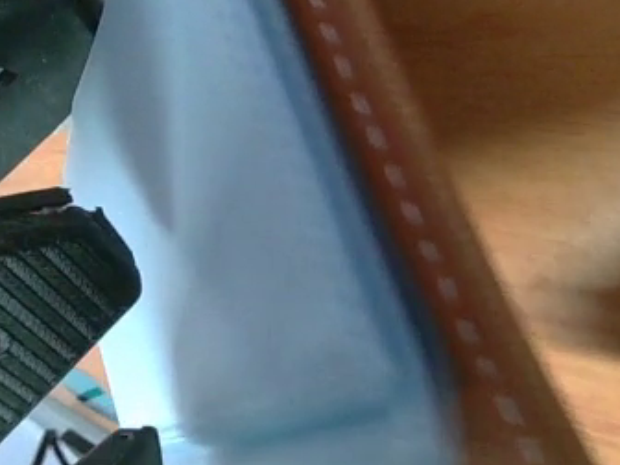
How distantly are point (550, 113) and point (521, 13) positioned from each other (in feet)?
0.04

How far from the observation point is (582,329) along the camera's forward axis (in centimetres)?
9.5

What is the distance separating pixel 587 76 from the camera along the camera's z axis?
6.8 cm

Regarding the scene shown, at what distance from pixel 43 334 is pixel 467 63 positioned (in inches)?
2.18

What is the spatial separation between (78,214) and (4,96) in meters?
0.05

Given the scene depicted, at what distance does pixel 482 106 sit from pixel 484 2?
0.01 metres

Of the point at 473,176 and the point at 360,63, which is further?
the point at 473,176

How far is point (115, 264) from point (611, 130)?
0.176 feet

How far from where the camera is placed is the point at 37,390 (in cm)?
8.8

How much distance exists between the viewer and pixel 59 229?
0.07 metres

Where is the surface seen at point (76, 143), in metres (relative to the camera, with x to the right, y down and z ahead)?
(-0.040, -0.015, 0.123)

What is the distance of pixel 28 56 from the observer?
11.2cm

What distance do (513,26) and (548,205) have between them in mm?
23

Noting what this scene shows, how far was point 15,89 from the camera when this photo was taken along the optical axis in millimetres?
116

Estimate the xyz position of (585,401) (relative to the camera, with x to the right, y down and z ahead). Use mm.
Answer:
(40, 25, 106)

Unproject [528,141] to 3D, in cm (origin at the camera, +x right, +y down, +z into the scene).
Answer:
(2.4, -1.0, 7.8)

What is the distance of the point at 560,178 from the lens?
0.08m

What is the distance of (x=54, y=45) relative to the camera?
0.366ft

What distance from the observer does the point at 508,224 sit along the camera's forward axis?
0.09 metres
